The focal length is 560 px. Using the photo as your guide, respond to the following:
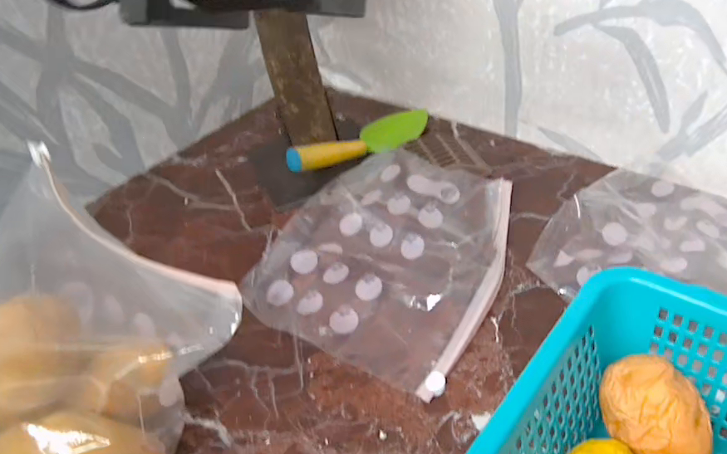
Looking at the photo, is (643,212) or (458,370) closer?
(458,370)

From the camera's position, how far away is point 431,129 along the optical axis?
0.765 meters

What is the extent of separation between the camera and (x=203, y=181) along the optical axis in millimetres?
754

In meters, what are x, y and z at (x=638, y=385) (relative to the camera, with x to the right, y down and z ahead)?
(0.179, 0.096, 0.329)

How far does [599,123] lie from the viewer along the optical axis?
0.654 meters

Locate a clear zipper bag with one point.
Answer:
(63, 382)

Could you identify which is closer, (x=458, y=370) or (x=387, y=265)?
(x=458, y=370)

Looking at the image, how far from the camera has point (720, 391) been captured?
0.331 m

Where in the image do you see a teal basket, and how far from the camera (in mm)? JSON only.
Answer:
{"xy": [514, 402], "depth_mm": 301}

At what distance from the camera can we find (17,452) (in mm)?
396

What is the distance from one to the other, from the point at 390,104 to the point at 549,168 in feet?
0.886

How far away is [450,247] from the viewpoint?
56.1 cm

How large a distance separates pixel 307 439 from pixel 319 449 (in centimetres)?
1.4

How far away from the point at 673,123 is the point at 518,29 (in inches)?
8.50

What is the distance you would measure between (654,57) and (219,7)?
1.516 ft

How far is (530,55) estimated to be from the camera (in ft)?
2.230

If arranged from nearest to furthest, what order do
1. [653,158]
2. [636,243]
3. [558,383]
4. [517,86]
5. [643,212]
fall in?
[558,383]
[636,243]
[643,212]
[653,158]
[517,86]

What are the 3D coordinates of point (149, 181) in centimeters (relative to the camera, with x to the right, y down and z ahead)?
(-23.9, -4.7, 77.3)

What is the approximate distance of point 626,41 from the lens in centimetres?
58.6
